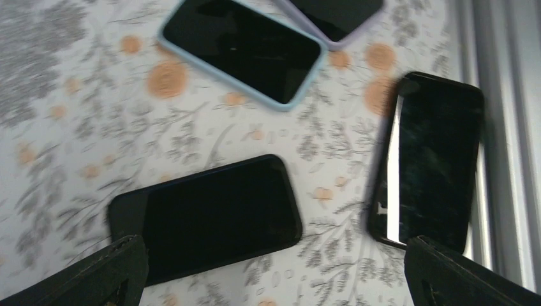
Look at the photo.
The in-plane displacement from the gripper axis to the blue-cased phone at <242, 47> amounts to 0.03 m left and 0.05 m up.
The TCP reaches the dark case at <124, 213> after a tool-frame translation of 0.12 m left, 0.07 m down and 0.11 m forward.
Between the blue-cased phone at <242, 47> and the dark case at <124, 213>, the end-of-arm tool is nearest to the dark case.
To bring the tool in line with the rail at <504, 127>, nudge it right.
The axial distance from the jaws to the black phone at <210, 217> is 0.11 m.
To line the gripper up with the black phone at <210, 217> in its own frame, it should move 0.05 m left and 0.07 m down.
